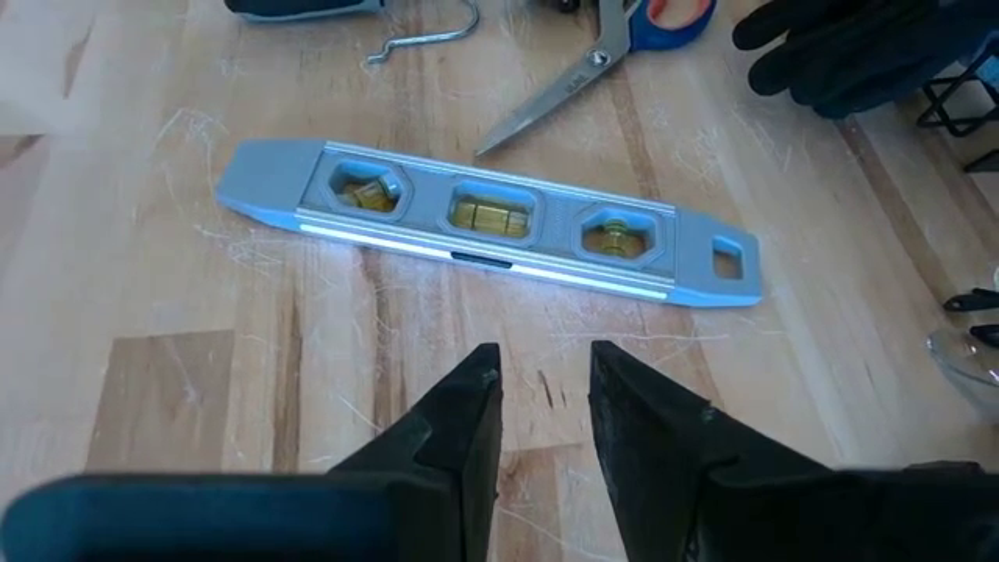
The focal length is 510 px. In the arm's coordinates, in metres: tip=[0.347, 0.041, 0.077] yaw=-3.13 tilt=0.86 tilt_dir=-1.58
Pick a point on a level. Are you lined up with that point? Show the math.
Level: at (487, 216)
Going straight down, the gripper lands at: (519, 439)
Gap right in the image ≈ -0.014 m
Gap up in the image ≈ 0.088 m
Image right, in the arm's axes = (cos(yaw), sin(yaw)) = (cos(-3.13), sin(-3.13)) = (-1.000, -0.012)
Image up, in the arm's axes = (-sin(yaw), cos(yaw)) = (0.012, -1.000)
Move = gap right · image right + gap up · image up = -0.014 · (-1.000, -0.012) + 0.088 · (0.012, -1.000) = (0.015, -0.088) m
Goal = tip + move = (0.347, 0.041) + (0.015, -0.088) = (0.362, -0.047) m
Length of the move = √(0.015² + (-0.088)²) = 0.089 m
Lined up (within 0.02 m)? 0.089 ≥ 0.02, so no
